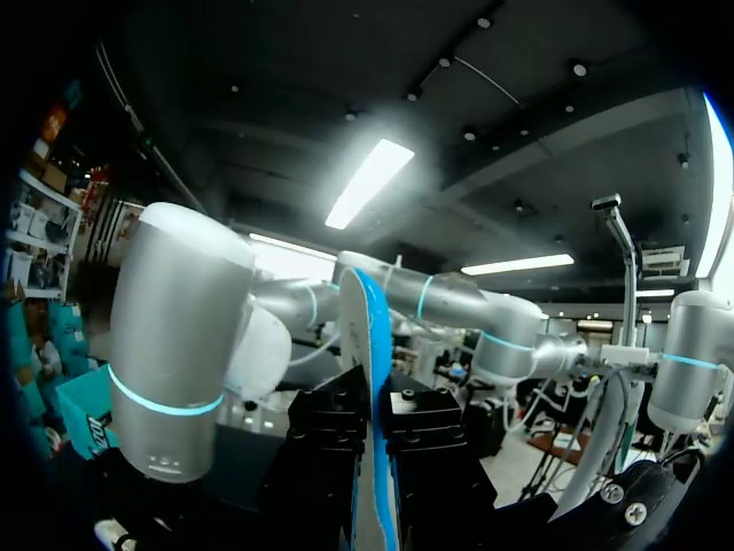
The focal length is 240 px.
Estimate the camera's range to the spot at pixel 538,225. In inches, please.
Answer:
Looks like 111 in.
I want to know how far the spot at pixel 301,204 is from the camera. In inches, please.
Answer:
That's 155 in.
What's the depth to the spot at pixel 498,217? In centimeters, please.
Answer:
About 300 cm.
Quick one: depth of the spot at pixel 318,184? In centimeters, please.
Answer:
Somewhere near 323 cm.
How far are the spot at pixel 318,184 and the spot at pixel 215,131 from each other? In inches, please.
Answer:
~68 in
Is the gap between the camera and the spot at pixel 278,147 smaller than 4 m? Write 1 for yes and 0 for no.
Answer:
1
